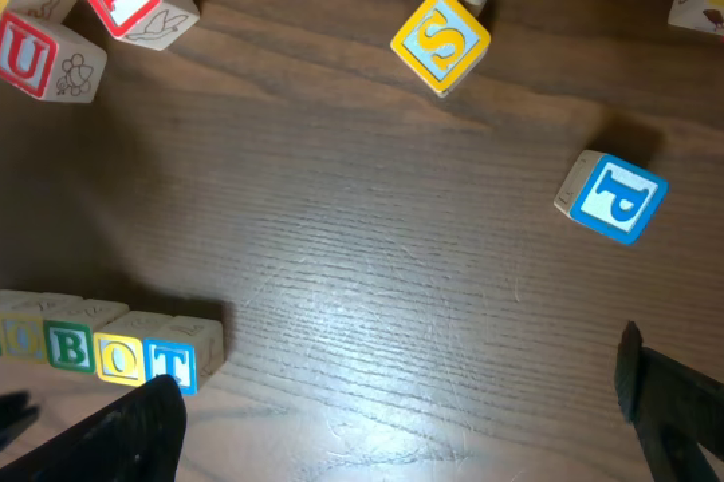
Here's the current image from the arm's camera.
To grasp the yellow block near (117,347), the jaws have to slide left.
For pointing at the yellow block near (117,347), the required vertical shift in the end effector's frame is down.
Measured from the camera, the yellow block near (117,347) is 233mm away.
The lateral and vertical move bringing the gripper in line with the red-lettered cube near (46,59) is 157mm left and 64mm up.
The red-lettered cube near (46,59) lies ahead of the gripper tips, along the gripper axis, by 140mm.
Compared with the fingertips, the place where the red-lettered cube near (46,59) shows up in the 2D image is higher.
